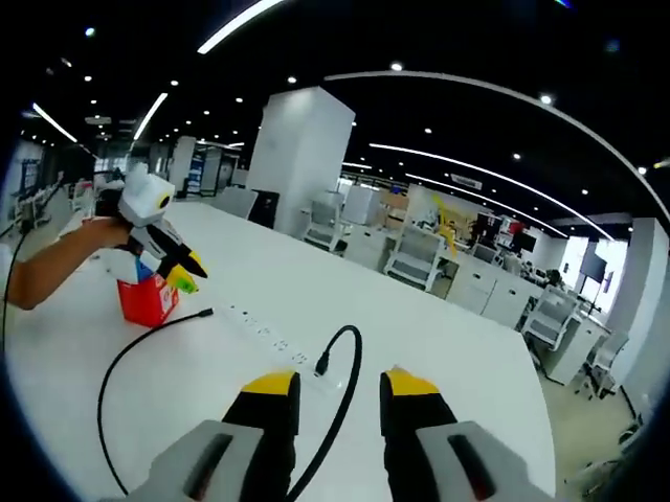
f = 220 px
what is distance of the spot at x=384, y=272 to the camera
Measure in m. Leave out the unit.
2.16

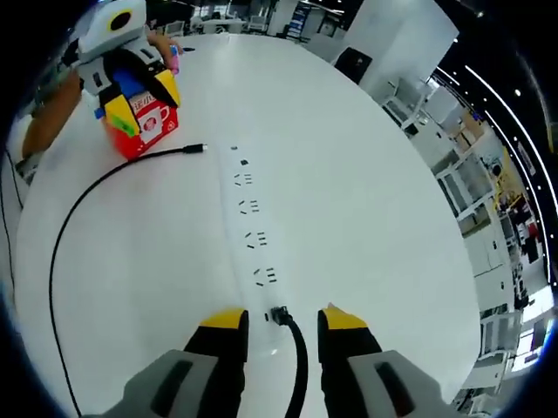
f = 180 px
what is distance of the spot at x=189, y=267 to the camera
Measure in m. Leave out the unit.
0.17

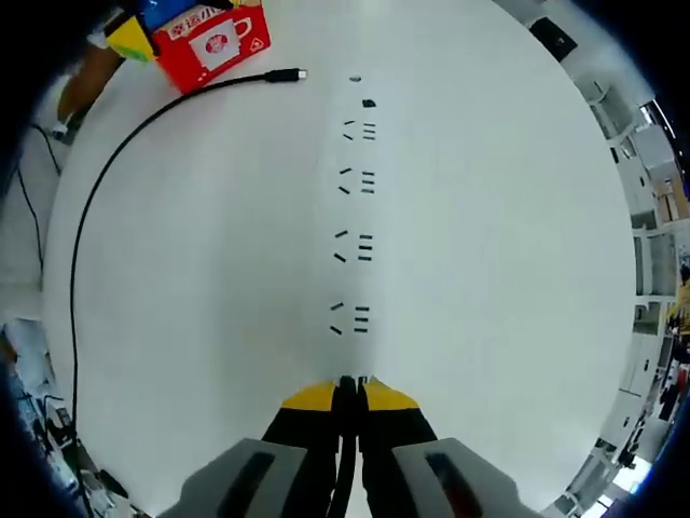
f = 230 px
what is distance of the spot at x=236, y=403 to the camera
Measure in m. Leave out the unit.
0.12

